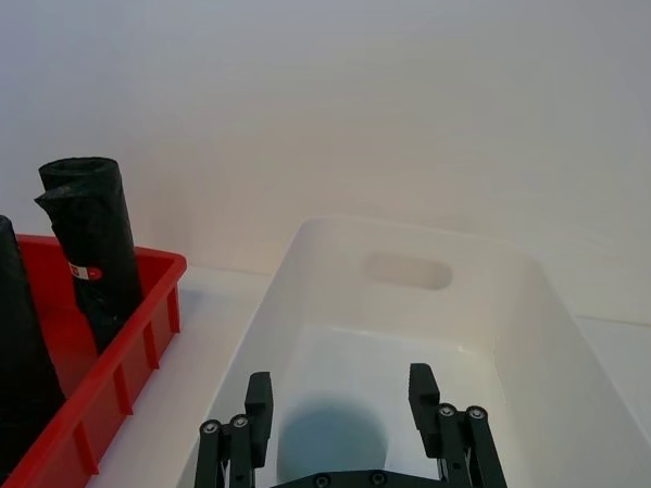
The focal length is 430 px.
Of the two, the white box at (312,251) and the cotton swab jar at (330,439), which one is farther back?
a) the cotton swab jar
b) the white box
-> b)
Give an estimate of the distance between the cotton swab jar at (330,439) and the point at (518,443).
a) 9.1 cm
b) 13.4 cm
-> b)
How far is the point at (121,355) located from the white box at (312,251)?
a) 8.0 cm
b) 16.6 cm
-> b)
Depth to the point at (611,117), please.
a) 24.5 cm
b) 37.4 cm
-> b)
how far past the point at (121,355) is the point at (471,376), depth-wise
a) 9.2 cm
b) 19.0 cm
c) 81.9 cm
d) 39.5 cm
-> a)
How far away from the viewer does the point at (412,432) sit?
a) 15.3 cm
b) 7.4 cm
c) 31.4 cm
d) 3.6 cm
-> c)
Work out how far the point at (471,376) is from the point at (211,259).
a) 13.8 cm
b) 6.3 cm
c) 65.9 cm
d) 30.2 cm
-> d)
